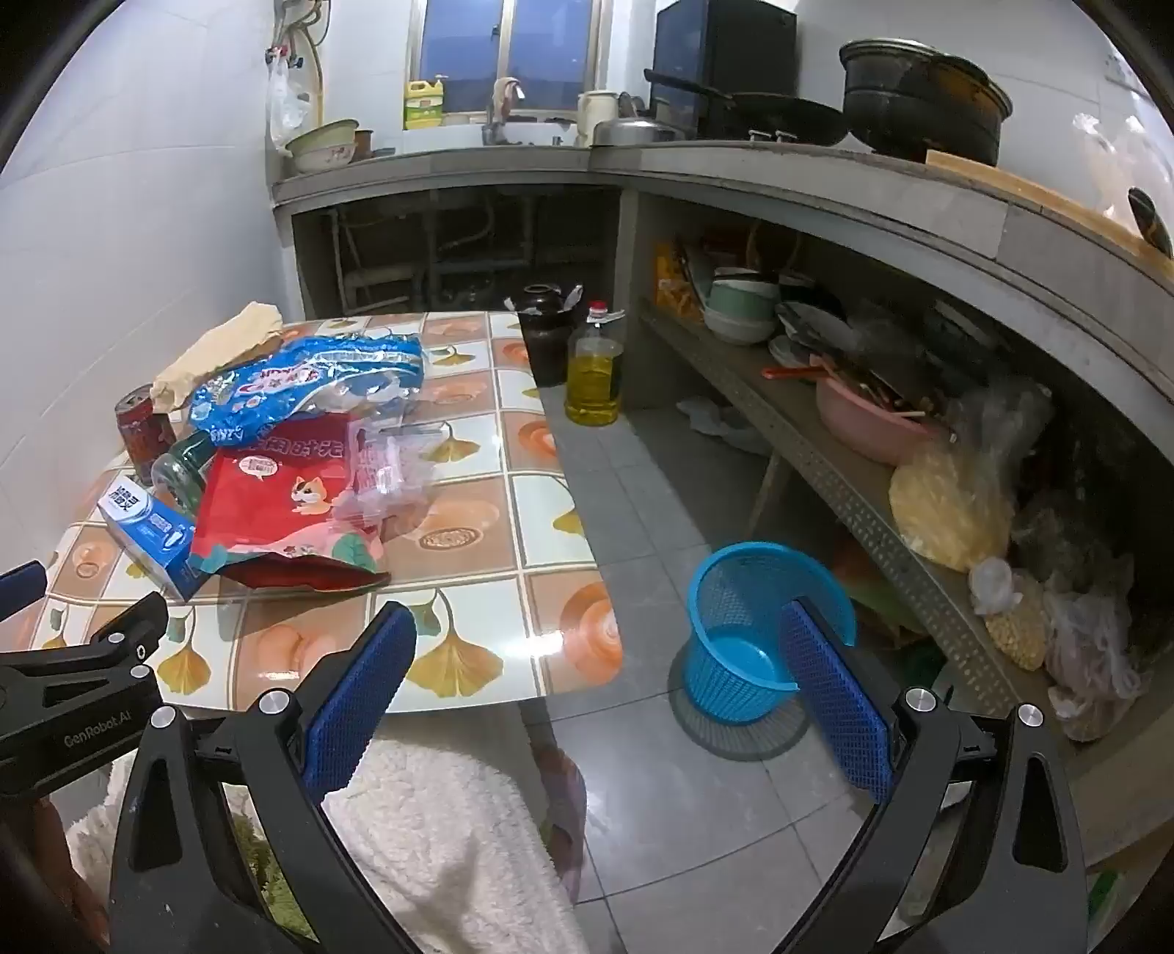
From the image, the width of the oil bottle at [596, 346] is estimated at 14.7 cm.
For the crinkled blue plastic wrapper at [315, 376] versus the red packet at [266, 511], the deeper object is the crinkled blue plastic wrapper.
From the crinkled blue plastic wrapper at [315, 376] to the blue basket at [743, 591] it is 65.9 cm.
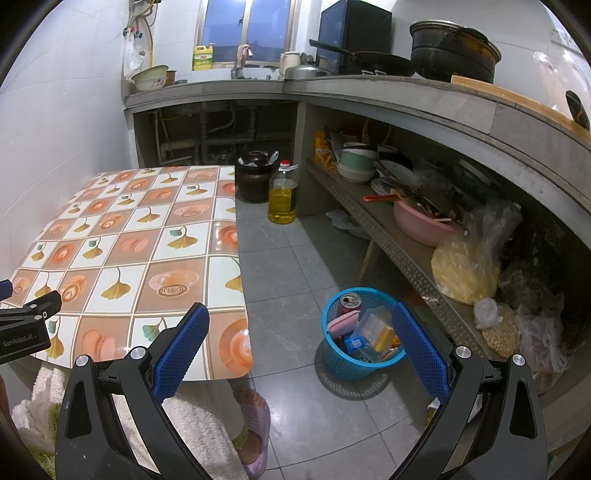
For the oil bottle at [284, 182] versus the red can at [349, 302], the deeper object is the oil bottle.
From the red can at [349, 302] to the oil bottle at [284, 182] it is 76.6 cm.
